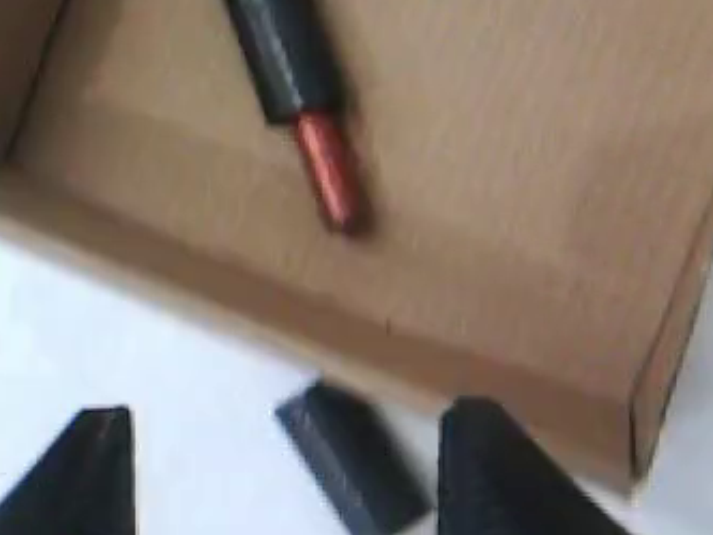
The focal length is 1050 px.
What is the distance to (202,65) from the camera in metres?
0.227

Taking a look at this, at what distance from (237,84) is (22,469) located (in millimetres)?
101

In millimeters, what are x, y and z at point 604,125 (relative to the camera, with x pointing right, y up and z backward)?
(48, 28, -210)

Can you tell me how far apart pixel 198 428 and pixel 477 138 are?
8.7 centimetres

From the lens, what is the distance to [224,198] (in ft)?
0.748

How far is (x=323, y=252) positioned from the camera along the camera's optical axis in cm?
22.4

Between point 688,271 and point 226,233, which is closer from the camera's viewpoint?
point 688,271

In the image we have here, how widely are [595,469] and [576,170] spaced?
6.9cm

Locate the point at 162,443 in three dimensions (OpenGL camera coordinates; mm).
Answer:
(-43, -39, -235)

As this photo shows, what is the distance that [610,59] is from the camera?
8.19 inches

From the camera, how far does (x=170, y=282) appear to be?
18.9 cm

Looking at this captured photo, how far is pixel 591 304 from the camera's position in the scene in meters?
0.213

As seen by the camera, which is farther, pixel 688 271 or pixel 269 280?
pixel 269 280

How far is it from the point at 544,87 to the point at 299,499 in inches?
3.93

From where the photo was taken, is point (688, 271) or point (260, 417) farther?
point (260, 417)

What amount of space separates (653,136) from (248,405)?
100mm

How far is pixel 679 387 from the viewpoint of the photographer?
0.696 feet

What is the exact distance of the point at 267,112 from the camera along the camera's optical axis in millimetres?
216

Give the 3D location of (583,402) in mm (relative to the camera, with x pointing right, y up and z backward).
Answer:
(41, -24, -202)

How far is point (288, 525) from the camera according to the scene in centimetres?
23.1

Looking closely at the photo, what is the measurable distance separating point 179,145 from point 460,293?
69 millimetres
